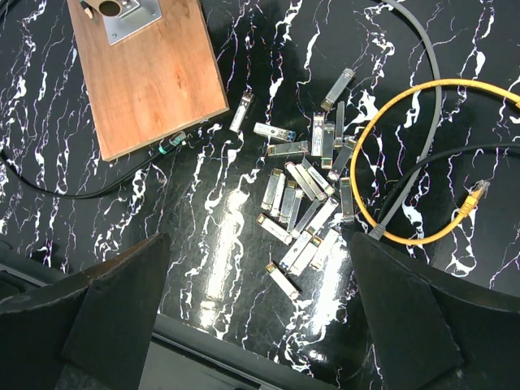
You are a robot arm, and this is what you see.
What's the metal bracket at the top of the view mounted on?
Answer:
It's on the wooden board.
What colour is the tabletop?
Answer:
It's black with white marbled veins.
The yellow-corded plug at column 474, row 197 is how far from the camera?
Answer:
~344 millimetres
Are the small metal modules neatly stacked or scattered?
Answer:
They're scattered in a loose pile.
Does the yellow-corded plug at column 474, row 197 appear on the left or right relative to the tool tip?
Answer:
Right
